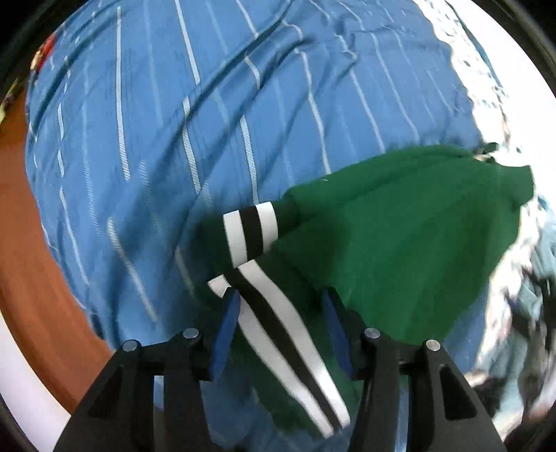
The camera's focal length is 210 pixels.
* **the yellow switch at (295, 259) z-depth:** Not visible
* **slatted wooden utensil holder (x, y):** Not in view
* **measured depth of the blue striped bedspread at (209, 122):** 12.9 centimeters
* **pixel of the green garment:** (400, 236)
